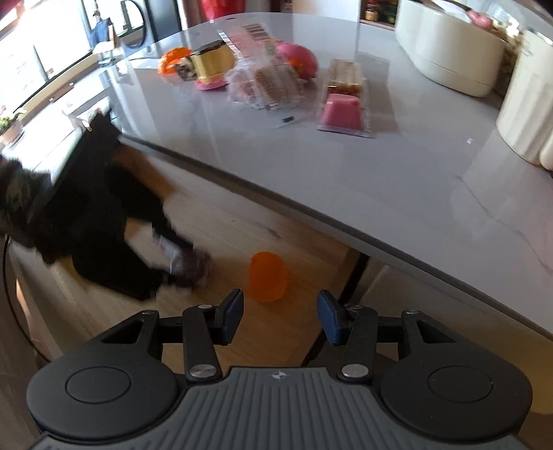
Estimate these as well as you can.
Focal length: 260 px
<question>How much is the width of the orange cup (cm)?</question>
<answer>4.3</answer>
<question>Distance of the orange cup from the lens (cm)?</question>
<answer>28.1</answer>
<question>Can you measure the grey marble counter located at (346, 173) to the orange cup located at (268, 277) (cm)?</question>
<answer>16.5</answer>
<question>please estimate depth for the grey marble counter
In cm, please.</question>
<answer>14.7</answer>
